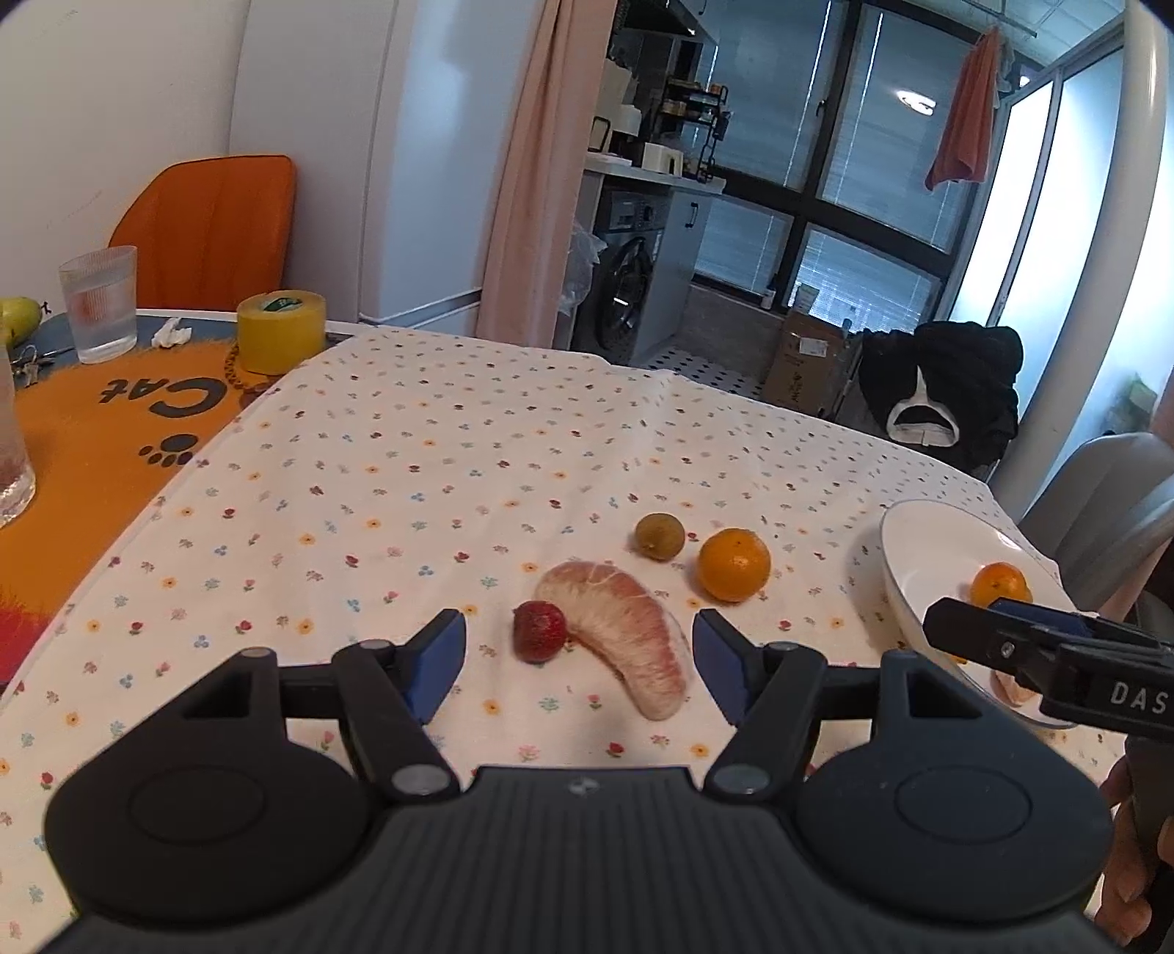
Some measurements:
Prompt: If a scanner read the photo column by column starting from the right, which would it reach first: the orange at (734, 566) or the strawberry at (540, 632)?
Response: the orange

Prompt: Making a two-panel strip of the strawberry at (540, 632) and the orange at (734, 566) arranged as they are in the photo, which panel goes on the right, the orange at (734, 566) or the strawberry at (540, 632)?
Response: the orange

